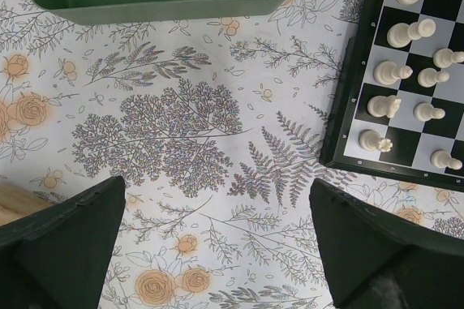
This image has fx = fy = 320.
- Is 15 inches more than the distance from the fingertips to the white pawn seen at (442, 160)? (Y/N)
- Y
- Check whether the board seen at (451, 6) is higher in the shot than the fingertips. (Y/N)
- Y.
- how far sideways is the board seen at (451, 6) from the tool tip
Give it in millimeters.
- Estimate: 192 millimeters right.
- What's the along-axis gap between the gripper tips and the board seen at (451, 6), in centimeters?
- 17.3 centimeters along the approach axis.
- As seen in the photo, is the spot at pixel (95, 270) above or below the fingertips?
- In the photo, the spot at pixel (95, 270) is below the fingertips.
